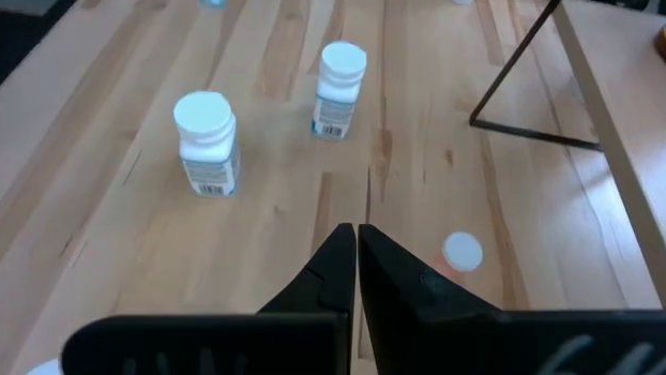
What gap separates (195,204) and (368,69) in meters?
0.25

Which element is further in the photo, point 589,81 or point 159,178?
point 159,178

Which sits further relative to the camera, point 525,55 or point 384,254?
point 525,55

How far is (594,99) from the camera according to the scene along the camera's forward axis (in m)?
0.21

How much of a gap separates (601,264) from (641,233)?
0.19m

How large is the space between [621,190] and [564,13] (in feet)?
0.51

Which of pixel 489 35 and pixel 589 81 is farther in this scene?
pixel 489 35

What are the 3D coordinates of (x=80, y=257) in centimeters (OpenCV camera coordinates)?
(-19.0, 5.3, 26.0)

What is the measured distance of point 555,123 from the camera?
1.350 feet

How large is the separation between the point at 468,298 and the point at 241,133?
31.0 cm

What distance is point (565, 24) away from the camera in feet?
0.84

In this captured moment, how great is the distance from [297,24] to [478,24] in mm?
263

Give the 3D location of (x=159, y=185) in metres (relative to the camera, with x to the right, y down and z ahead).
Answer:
(-0.151, -0.001, 0.300)

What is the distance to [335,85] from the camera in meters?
0.30

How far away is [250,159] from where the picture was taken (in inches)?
12.87

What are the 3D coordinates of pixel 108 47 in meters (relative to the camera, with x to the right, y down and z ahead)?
(-0.248, -0.154, 0.378)

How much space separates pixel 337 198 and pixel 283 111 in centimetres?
11.4

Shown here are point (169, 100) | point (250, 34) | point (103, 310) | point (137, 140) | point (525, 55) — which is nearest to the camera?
point (103, 310)

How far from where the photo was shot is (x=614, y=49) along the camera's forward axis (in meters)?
0.24

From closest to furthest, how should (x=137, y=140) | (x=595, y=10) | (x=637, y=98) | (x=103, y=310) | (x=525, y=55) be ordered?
(x=637, y=98) < (x=103, y=310) < (x=595, y=10) < (x=137, y=140) < (x=525, y=55)

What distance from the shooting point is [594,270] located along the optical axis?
316mm

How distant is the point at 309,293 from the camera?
2.54 inches

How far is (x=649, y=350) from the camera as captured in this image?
0.116 feet
